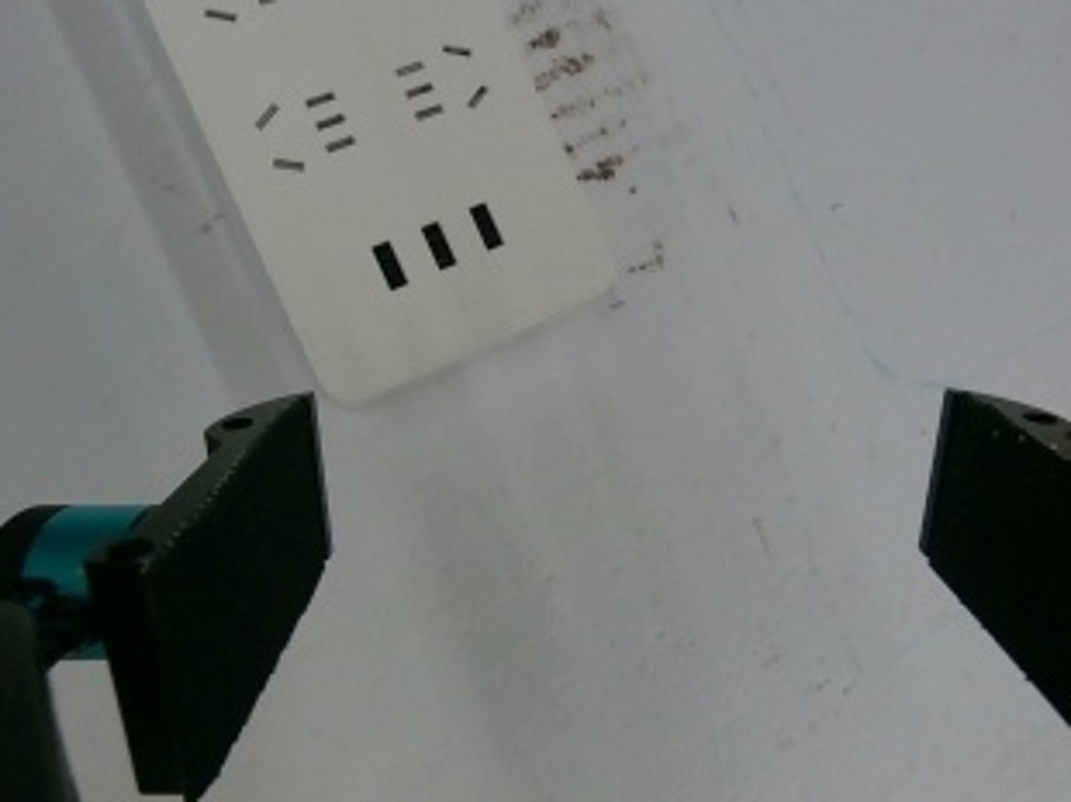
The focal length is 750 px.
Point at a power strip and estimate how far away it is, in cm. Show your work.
Position in the image: (402, 195)
Edges: (235, 196), (522, 67)
Size in pixels = √((522 - 235)² + (196 - 67)²) = 315 px
Actual size ≈ 8.3 cm
Distance = focal length × actual size / size in pixels = 750 × 8.3 / 315 = 19.8 cm
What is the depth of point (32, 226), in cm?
20.3
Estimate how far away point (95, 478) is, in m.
0.20
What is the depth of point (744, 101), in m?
0.25
